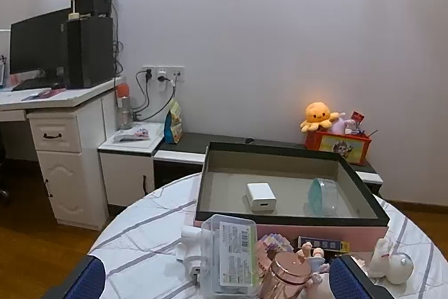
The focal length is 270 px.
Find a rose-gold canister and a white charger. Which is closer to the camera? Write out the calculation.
Rose-gold canister: at (288, 274), depth ≈ 26.4 cm
White charger: at (261, 198), depth ≈ 42.8 cm
Depths: 26.4 < 42.8
Closer to the camera: rose-gold canister
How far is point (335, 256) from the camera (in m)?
0.327
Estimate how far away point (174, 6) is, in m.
1.271
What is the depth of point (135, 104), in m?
1.546
